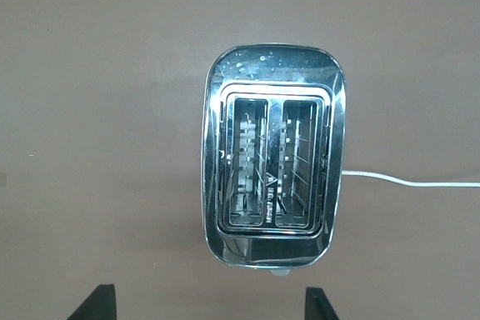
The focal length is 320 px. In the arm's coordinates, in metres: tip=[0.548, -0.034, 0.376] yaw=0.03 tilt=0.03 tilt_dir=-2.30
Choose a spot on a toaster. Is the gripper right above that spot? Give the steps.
Toaster: at (272, 168)
Going straight down, the gripper lands at: (227, 205)
Error right in the picture ≈ 0.051 m
Error up in the picture ≈ 0.040 m
Picture right, in the arm's axes = (cos(yaw), sin(yaw)) = (cos(0.03), sin(0.03)) = (1.000, 0.030)
Picture up, in the arm's axes = (-sin(yaw), cos(yaw)) = (-0.030, 1.000)
Move = error right × picture right + error up × picture up = 0.051 × (1.000, 0.030) + 0.040 × (-0.030, 1.000) = (0.050, 0.042) m
Target = tip + move = (0.548, -0.034) + (0.050, 0.042) = (0.598, 0.008) m
Length of the move = √(0.050² + 0.042²) = 0.065 m
Lined up (within 0.02 m)? 0.065 ≥ 0.02, so no
